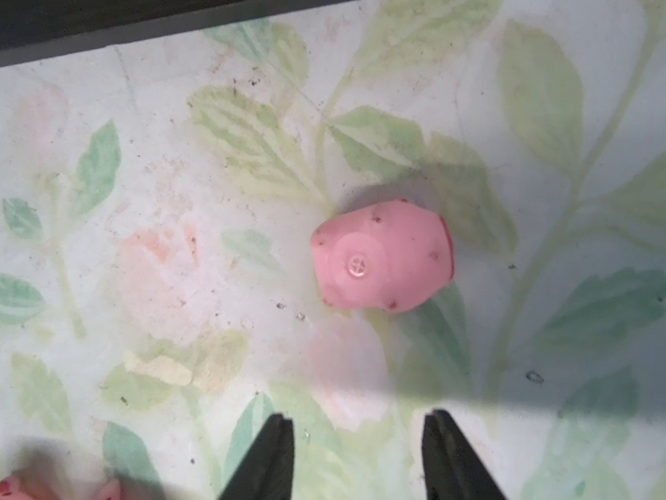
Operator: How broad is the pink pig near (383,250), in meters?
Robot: around 0.041 m
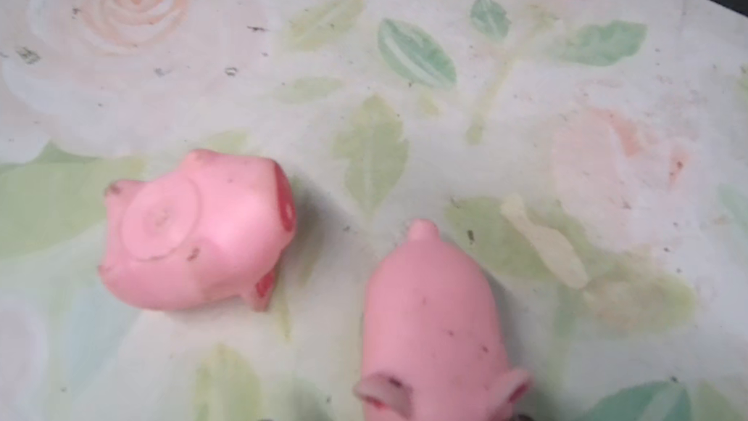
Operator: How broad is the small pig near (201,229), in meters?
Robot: around 0.040 m
